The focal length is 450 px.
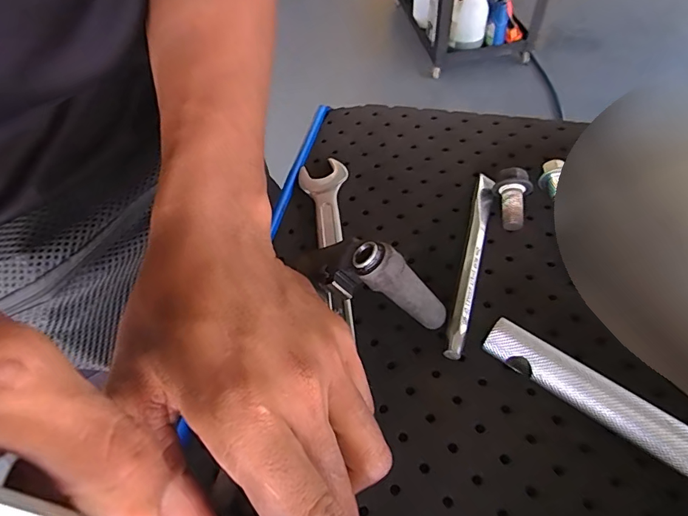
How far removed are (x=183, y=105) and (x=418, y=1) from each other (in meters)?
2.198

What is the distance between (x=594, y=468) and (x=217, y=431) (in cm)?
16.4

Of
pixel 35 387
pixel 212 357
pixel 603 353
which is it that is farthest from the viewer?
pixel 603 353

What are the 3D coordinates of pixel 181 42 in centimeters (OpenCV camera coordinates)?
(-9.0, -12.0, 24.8)

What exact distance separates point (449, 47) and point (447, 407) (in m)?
2.016

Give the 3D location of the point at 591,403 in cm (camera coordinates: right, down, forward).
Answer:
(11.1, 6.6, 20.0)

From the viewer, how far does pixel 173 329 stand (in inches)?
6.44

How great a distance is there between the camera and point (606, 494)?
0.625ft

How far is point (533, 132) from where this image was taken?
1.072ft

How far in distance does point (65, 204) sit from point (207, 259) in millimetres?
149

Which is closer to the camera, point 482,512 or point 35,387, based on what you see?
point 35,387

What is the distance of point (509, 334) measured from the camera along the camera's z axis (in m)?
0.219

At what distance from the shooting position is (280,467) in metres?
0.143

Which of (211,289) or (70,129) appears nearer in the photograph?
(211,289)

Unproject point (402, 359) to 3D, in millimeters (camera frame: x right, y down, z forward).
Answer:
(31, 53, 233)

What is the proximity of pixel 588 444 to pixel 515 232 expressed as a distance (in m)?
0.124

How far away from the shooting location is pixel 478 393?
0.718 feet

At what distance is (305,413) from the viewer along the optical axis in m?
0.161

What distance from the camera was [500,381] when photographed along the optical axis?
22.1 cm

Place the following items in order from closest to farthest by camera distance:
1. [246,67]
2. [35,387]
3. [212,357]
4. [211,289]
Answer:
[35,387], [212,357], [211,289], [246,67]

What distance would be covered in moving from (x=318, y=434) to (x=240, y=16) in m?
0.233

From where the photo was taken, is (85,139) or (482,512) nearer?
(482,512)

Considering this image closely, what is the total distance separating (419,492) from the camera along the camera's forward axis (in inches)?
7.71
